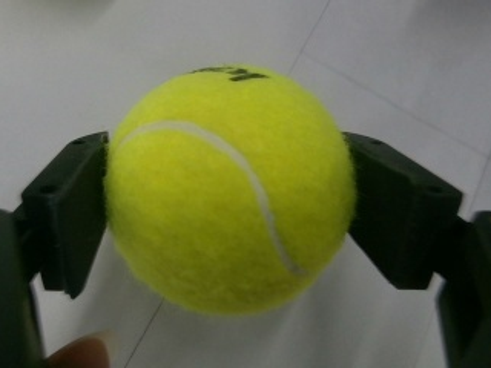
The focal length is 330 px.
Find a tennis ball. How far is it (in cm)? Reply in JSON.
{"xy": [229, 184], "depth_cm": 7.5}
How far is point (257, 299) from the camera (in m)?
0.083
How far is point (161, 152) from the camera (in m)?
0.080
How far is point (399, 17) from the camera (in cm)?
15.4
